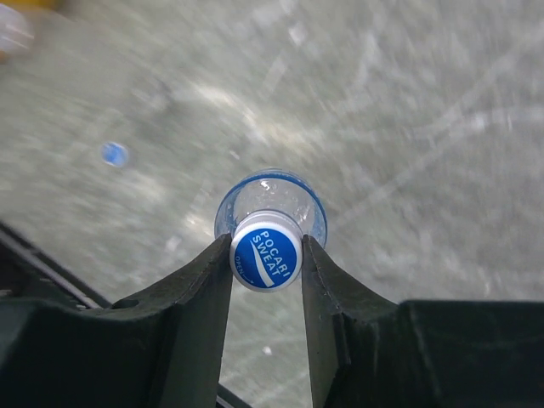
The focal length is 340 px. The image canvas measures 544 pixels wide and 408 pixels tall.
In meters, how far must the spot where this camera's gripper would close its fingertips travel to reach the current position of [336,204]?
0.258

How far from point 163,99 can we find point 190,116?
0.045m

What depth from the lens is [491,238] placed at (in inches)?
14.56

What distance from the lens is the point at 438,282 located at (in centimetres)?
37.9

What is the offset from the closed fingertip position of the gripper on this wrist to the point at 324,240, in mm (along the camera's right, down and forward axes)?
(31, 3, 34)

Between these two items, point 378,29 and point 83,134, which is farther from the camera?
point 83,134

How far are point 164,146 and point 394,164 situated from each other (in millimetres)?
285

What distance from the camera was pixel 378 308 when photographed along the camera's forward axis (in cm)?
7.1

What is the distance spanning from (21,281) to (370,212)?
0.476m

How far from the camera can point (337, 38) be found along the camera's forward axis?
394 mm

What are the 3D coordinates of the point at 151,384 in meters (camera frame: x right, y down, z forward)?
(-0.024, 0.034, 0.062)

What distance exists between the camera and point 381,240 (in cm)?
38.8

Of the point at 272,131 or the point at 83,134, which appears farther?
the point at 83,134

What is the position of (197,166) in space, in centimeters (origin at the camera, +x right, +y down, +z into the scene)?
(-10.1, -4.5, 42.1)

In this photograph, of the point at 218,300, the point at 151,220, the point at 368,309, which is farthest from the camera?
the point at 151,220

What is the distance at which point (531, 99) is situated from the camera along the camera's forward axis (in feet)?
1.189

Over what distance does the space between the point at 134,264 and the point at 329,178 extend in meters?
0.275

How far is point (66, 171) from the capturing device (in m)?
0.451

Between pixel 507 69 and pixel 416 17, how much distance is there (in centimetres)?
11.6

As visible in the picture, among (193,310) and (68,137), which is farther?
(68,137)

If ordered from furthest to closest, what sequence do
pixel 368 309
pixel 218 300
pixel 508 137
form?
pixel 508 137, pixel 218 300, pixel 368 309

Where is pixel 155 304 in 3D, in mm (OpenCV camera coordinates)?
(-27, 23, 73)

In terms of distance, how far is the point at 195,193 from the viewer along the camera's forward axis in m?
0.422

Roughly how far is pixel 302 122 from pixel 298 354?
27.9 cm

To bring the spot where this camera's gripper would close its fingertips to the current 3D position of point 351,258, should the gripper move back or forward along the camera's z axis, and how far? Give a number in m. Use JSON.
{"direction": "forward", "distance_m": 0.244}

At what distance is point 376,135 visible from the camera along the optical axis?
0.388 metres

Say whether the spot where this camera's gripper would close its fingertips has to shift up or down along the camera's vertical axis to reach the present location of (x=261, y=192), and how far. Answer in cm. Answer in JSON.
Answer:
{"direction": "up", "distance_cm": 2.3}
